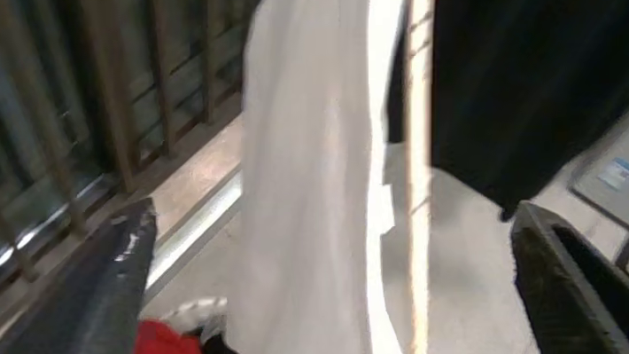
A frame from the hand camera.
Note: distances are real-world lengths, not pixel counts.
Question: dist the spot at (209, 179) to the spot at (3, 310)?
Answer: 48.2 cm

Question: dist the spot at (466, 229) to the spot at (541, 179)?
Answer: 58.2 cm

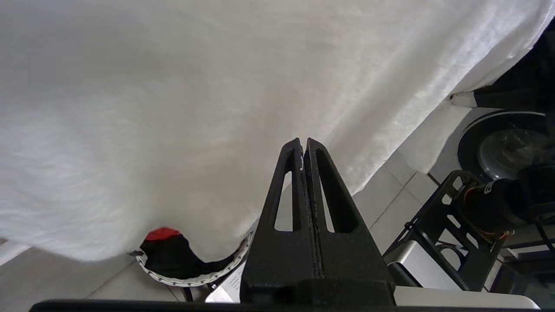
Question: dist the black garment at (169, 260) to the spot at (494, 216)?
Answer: 77.4 cm

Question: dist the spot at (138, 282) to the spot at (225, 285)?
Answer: 37.4 cm

